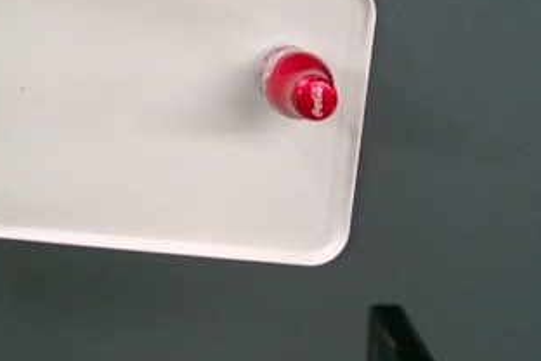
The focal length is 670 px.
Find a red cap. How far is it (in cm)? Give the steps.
Location: (314, 94)
Opposite edges: (299, 82), (330, 114)
Span in the image = √((330 - 299)² + (114 - 82)²) = 45 px
Real span ≈ 3.1 cm
Distance = focal length · real span / span in the image = 670 · 3.1 / 45 = 46.2 cm
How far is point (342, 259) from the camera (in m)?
0.62
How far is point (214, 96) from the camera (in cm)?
59.8
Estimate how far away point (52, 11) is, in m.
0.58
